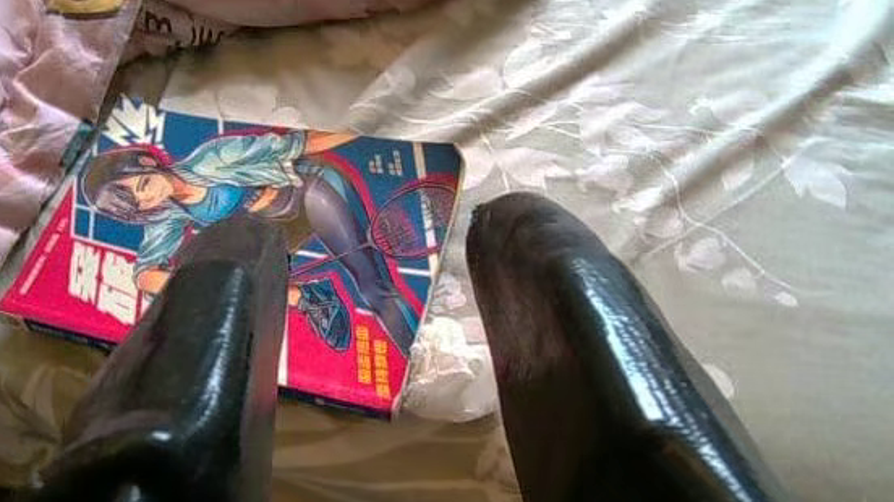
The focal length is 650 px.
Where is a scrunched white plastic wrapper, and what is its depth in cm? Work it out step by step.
Position in the image: (452, 374)
Opposite edges: (447, 420), (462, 324)
Size in the image = sqrt((462 - 447)^2 + (420 - 324)^2) = 97 px
Actual size: about 4.6 cm
Distance = focal length * actual size / size in the image = 650 * 4.6 / 97 = 30.8 cm
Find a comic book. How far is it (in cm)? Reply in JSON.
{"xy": [363, 204], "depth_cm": 32.5}
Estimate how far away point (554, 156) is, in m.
0.366
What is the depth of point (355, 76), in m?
0.401
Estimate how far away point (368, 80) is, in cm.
39.9
